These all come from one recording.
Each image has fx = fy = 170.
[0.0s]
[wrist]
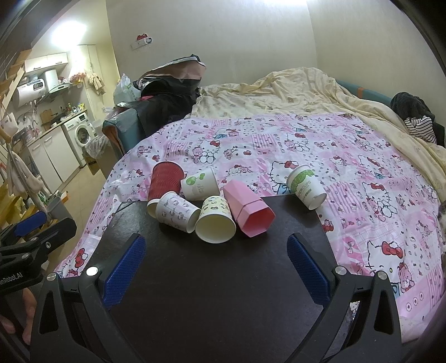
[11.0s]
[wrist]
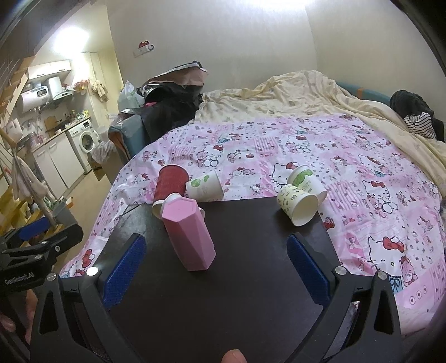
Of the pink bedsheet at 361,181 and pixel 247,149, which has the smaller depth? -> pink bedsheet at 361,181
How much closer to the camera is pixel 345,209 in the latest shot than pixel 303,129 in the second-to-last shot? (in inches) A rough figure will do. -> 13
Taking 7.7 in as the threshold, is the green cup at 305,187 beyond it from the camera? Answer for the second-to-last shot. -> Yes.
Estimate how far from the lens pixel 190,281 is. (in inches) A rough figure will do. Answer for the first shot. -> 10
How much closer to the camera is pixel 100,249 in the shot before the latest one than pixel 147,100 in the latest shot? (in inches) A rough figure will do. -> 31
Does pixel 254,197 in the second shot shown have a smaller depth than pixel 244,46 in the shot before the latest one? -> Yes.
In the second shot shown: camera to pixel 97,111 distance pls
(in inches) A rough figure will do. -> 92
